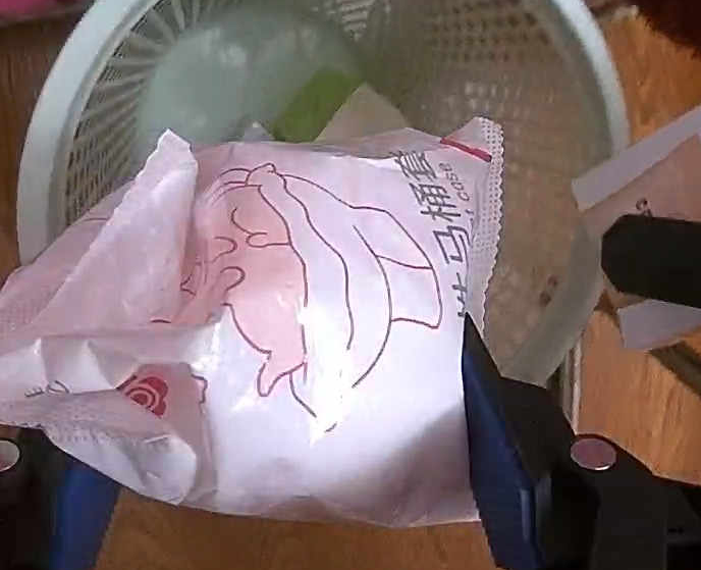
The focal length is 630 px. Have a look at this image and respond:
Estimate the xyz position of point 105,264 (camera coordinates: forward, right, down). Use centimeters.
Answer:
(8.0, -3.3, -0.2)

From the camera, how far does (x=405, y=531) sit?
61.2 cm

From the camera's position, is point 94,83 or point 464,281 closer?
point 464,281

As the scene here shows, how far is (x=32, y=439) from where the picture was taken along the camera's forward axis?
0.08m

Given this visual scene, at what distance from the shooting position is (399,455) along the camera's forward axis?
8.6cm

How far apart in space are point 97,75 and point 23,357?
0.14 meters

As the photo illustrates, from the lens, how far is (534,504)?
0.07m

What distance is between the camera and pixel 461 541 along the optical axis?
643 mm

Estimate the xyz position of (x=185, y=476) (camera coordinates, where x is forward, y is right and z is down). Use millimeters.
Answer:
(73, -20, 24)

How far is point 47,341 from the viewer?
0.07 m

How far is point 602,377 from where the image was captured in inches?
24.65

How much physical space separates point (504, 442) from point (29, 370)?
0.06 m

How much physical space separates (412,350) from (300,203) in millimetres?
27

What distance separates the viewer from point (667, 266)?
0.402 ft

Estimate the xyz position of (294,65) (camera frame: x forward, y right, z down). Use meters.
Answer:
(0.395, -0.036, -0.144)

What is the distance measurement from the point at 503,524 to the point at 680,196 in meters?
0.09

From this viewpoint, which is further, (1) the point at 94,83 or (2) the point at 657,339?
(1) the point at 94,83

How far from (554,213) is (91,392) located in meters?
0.26

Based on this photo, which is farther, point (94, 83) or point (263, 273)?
point (94, 83)

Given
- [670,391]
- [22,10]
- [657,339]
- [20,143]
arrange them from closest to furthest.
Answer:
[657,339] → [22,10] → [20,143] → [670,391]

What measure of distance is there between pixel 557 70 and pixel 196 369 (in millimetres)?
236

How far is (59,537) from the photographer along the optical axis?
0.07 metres

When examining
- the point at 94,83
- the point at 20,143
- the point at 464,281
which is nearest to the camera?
the point at 464,281
